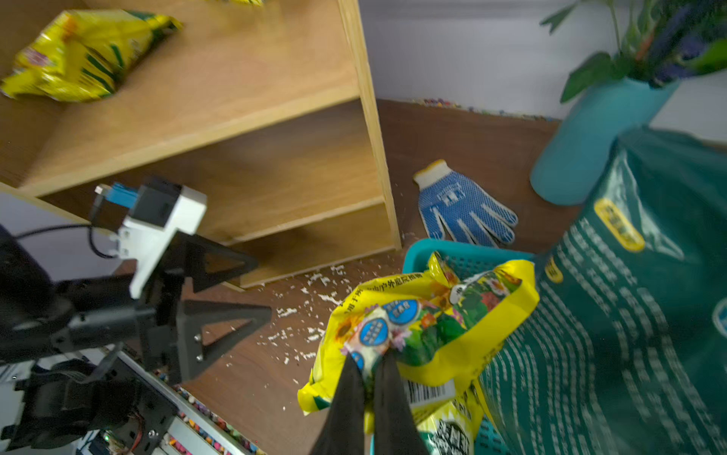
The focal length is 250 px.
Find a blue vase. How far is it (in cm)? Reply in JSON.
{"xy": [619, 105], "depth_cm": 29.1}
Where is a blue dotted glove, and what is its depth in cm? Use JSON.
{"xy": [458, 207], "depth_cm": 48.5}
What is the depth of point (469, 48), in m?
0.520
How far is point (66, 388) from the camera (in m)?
0.336
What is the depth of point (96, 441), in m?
0.407
